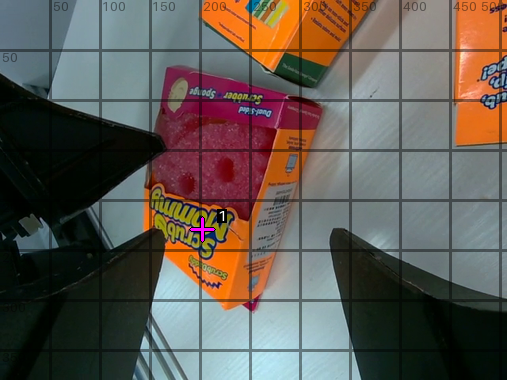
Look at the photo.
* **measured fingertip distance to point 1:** 0.05 meters
